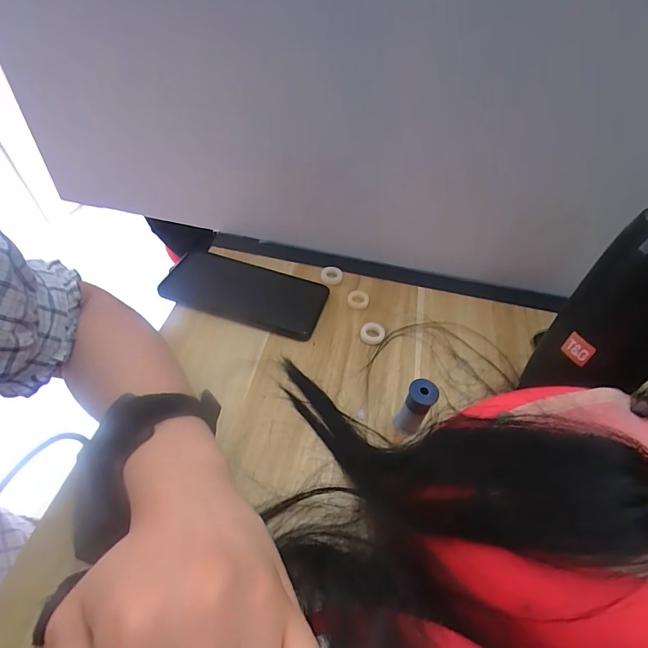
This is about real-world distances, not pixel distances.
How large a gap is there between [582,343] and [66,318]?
0.361 m

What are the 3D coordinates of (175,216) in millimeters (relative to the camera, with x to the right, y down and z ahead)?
(-178, -129, 474)

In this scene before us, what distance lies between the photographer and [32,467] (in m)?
0.428

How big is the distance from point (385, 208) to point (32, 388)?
1.028ft

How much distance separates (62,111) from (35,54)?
4.9cm

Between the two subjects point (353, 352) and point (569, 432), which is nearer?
point (569, 432)

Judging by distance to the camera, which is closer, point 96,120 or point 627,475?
point 627,475

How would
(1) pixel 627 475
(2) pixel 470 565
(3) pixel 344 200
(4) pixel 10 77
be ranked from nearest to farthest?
(1) pixel 627 475 → (2) pixel 470 565 → (3) pixel 344 200 → (4) pixel 10 77

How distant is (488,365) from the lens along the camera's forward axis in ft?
1.238

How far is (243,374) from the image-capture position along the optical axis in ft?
1.116

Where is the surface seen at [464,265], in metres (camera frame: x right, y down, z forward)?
(0.165, -0.069, 0.461)

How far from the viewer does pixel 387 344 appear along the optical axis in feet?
1.262

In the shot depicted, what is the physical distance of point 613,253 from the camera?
0.255 m

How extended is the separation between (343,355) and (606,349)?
0.205 meters

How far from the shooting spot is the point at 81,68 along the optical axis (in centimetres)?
33.5

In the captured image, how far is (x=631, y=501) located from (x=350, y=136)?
0.231 meters

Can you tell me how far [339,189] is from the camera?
1.095 feet

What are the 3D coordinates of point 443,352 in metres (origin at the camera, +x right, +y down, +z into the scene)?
(0.116, 0.028, 0.383)

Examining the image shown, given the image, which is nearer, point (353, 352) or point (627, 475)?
point (627, 475)

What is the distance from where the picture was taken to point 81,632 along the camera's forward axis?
0.137m

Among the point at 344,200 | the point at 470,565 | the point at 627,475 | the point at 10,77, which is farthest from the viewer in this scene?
the point at 10,77

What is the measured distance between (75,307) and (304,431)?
0.194 meters

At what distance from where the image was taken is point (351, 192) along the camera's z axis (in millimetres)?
341
